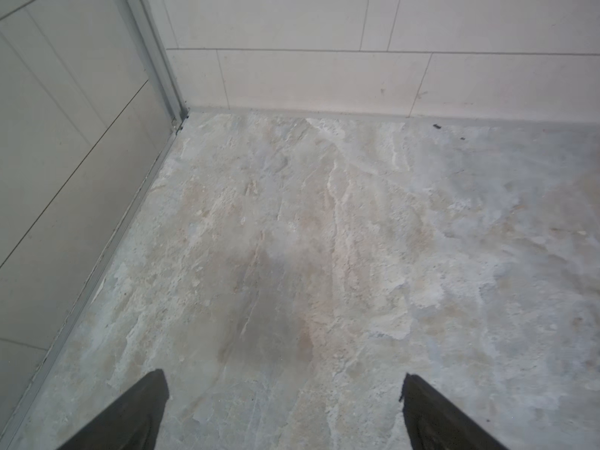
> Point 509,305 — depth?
9.3in
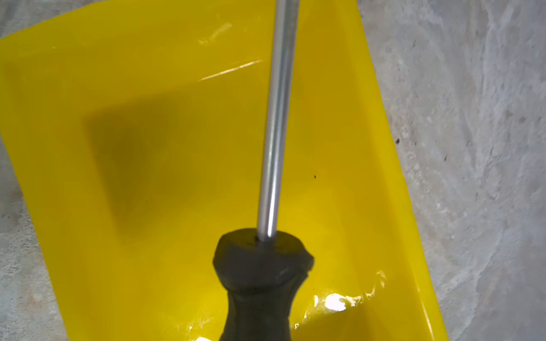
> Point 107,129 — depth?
7.4in
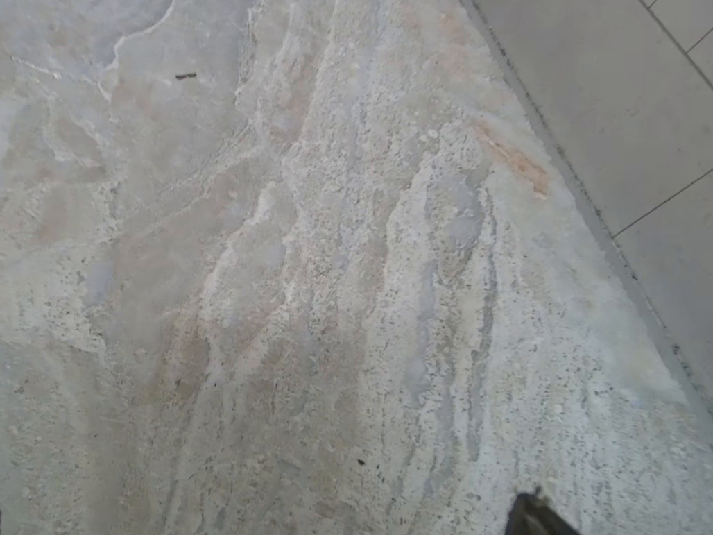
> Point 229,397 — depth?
6.7in
